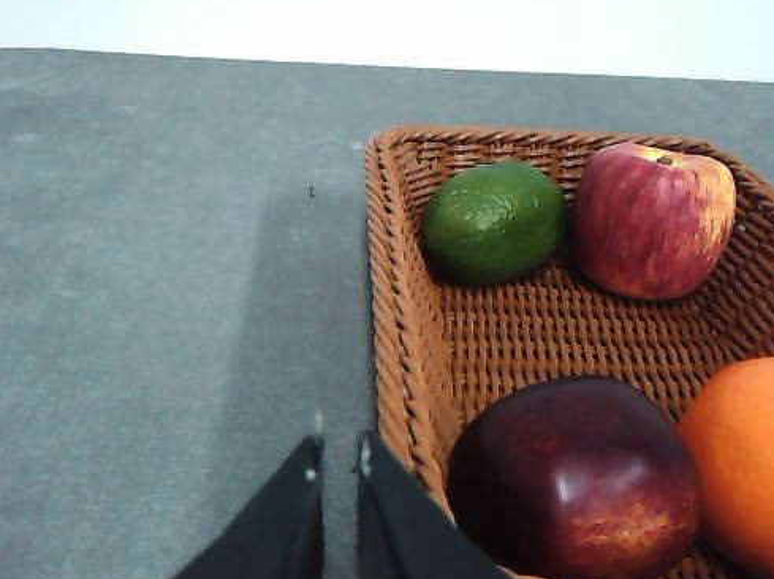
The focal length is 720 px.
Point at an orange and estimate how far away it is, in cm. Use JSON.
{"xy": [771, 464], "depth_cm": 20.1}
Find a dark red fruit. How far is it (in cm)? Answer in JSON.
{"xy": [580, 481], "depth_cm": 18.8}
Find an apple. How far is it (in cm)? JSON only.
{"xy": [652, 217], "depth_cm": 31.8}
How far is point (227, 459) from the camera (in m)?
0.276
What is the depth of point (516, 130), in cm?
40.2
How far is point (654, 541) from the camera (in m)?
0.188
